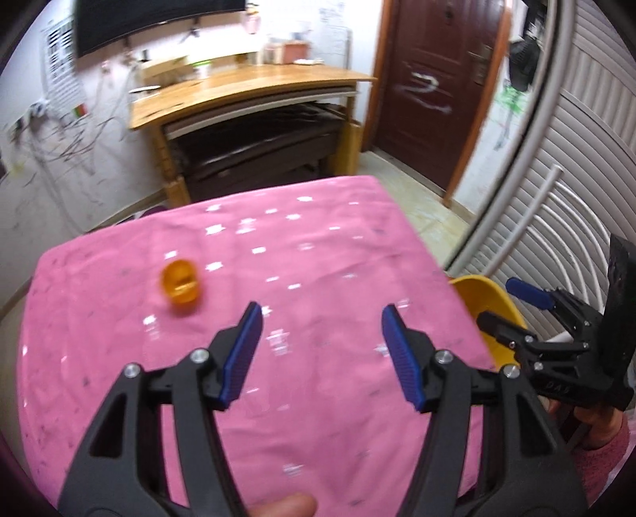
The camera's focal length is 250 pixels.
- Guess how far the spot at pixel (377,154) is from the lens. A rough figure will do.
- 193 cm
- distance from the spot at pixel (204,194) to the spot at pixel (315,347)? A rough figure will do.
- 94 cm
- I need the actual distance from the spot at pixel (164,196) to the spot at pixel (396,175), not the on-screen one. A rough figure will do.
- 167 cm
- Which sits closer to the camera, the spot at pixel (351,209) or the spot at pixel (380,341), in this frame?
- the spot at pixel (380,341)
